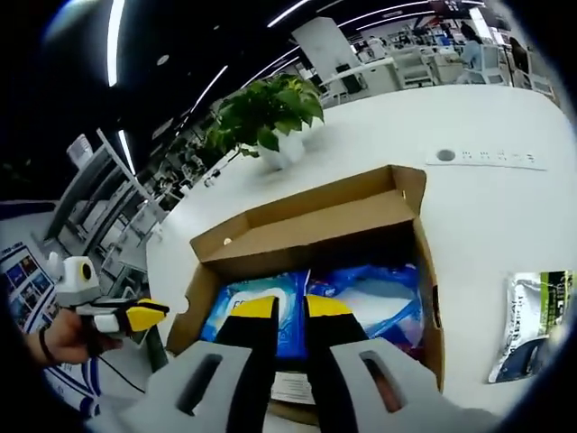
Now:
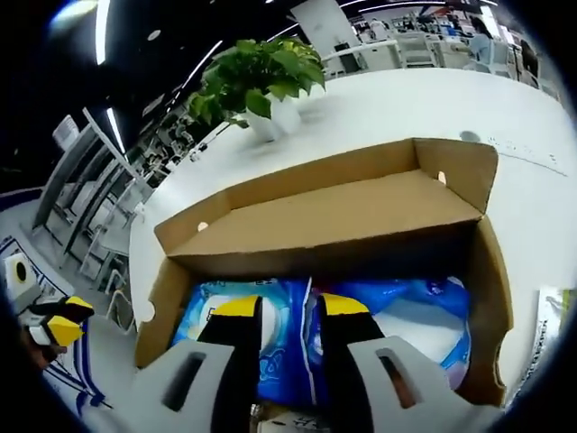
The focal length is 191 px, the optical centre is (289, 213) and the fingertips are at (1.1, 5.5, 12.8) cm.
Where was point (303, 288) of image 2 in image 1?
[304, 277]
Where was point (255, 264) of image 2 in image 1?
[272, 263]
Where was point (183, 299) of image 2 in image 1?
[212, 296]
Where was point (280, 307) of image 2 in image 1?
[290, 293]
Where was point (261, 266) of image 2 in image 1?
[276, 264]
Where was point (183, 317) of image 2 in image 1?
[211, 312]
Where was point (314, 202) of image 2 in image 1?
[313, 220]
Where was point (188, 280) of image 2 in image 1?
[217, 281]
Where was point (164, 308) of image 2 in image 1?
[196, 304]
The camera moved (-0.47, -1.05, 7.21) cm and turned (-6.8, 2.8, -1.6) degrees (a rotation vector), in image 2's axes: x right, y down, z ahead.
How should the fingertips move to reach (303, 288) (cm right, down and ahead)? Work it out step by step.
Match in image 1: (304, 277)
Lens distortion: small
With the camera's turn undone = (304, 277) rotated by (6.8, -2.8, 1.6) degrees = (293, 253)
Disparity in y = 253 - 288 = -35 px
Pixels from centre = 253 - 213 = 40 px
Depth = (focal length * move down - pixels from centre * move ahead) / disparity = (191 * (-1.05) - 40 * 7.21) / (-35) = (-200.55 - 288.4) / (-35) = -488.95 / (-35) = 14.0 cm
Right of the camera ~ 1.1 cm
Down from the camera ~ 5.9 cm
Offset = (right, down, depth) - fingertips = (1.1, 5.9, 14.0) - (1.1, 5.5, 12.8) = (0.0, 0.4, 1.2) cm
Between the fingers? maybe
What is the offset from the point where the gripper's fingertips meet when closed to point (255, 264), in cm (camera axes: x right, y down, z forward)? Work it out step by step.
Match in image 1: (272, 263)
Lens distortion: small
With the camera's turn undone = (272, 263) rotated by (6.8, -2.8, 1.6) degrees = (262, 239)
Disparity in y = 239 - 264 = -25 px
Pixels from centre = 239 - 213 = 26 px
Depth = (focal length * move down - pixels from centre * move ahead) / disparity = (191 * (-1.05) - 26 * 7.21) / (-25) = (-200.55 - 187.46) / (-25) = -388.01 / (-25) = 15.5 cm
Right of the camera ~ -2.8 cm
Down from the camera ~ 4.4 cm
Offset = (right, down, depth) - fingertips = (-2.8, 4.4, 15.5) - (1.1, 5.5, 12.8) = (-3.9, -1.1, 2.7) cm
Between the fingers? no
